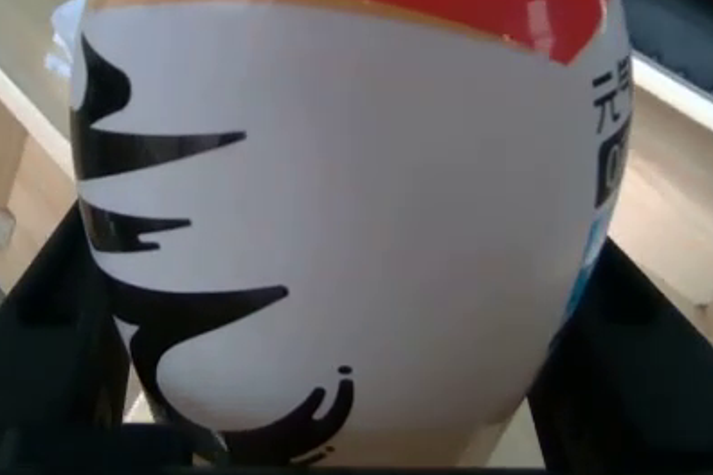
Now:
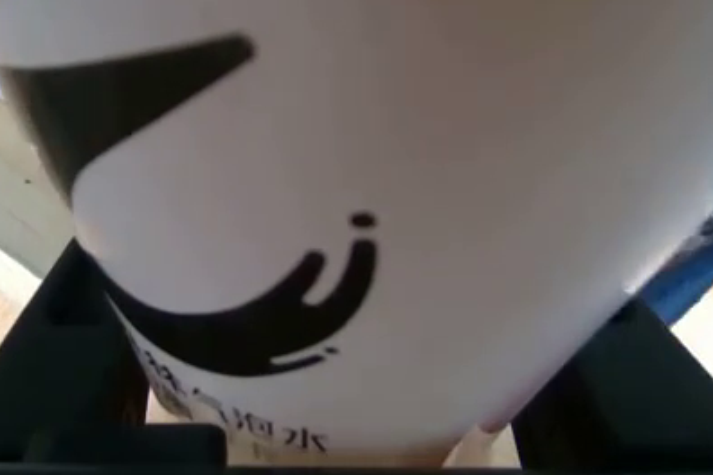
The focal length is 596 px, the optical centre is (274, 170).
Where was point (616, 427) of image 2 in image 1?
on the gripper
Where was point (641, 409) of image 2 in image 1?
on the gripper
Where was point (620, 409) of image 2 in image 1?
on the gripper
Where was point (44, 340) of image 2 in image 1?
on the gripper
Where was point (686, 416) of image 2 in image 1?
on the gripper
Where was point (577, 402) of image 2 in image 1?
on the gripper
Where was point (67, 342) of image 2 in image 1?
on the gripper
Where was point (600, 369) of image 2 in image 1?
on the gripper
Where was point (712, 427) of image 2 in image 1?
on the gripper
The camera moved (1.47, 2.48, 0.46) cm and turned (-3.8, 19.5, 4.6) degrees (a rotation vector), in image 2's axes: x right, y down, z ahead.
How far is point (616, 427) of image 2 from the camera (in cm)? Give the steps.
Match in image 1: it moves with the camera, so can't triangulate
Depth ≈ 6.5 cm
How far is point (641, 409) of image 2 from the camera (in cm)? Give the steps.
Match in image 1: it moves with the camera, so can't triangulate
Depth ≈ 6.8 cm
